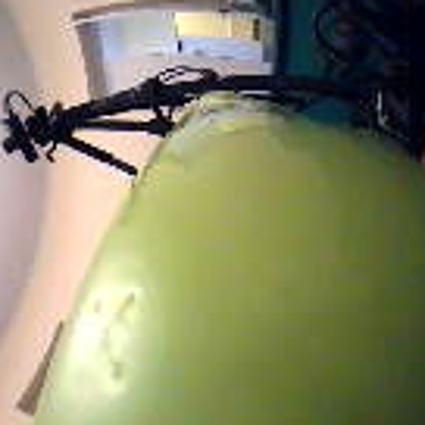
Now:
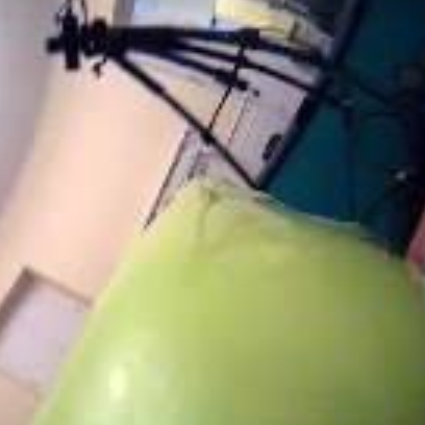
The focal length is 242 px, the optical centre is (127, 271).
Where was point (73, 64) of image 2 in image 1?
[32, 155]
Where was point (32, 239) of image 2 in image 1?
[61, 292]
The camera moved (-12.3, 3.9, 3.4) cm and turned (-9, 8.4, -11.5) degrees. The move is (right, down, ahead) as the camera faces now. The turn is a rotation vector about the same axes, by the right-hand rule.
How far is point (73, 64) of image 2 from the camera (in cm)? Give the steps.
Same point in image 1: (32, 155)
Lens distortion: too large to triangulate
Depth ~ 41.6 cm
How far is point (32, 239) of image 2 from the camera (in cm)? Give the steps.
Same point in image 1: (61, 292)
Lens distortion: too large to triangulate
Depth ~ 447.0 cm
